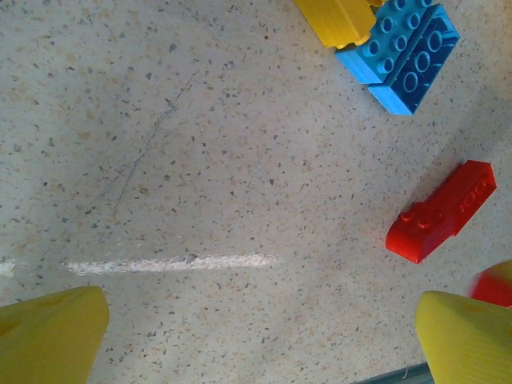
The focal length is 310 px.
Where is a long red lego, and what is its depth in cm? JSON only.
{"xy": [442, 211], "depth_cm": 25.4}
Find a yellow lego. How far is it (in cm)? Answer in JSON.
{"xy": [340, 19], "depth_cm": 16.6}
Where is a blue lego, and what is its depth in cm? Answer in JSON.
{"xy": [404, 52], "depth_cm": 19.8}
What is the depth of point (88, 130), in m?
0.15
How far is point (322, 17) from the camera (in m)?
0.17
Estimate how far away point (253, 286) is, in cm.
21.9
